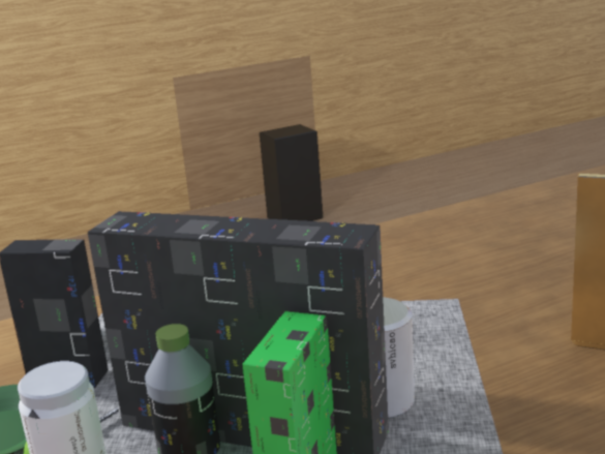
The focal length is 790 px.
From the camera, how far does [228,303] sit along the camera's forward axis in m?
0.748

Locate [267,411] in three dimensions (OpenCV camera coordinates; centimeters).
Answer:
(-2.9, 15.0, 64.6)

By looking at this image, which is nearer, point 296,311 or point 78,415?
point 78,415

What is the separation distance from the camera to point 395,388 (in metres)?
0.819

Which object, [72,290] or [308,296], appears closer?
[308,296]

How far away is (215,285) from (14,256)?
10.92 inches

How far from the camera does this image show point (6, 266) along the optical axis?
88.7 cm

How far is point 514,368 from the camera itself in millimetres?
908

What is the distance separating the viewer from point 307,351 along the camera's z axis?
0.662m

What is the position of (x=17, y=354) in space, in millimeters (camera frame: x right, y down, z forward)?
(-372, 166, 1023)

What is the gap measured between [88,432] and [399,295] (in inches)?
21.04

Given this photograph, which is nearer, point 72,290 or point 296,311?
point 296,311

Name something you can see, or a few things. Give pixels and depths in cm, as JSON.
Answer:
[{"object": "box", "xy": [240, 306], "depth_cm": 74.4}, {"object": "bottle", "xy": [182, 405], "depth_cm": 73.3}]

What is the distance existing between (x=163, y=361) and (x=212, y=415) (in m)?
0.075

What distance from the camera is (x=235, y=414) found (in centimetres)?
79.5

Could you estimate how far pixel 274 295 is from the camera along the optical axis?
0.727 meters

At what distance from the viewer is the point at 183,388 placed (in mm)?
728

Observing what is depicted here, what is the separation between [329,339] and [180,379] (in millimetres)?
142
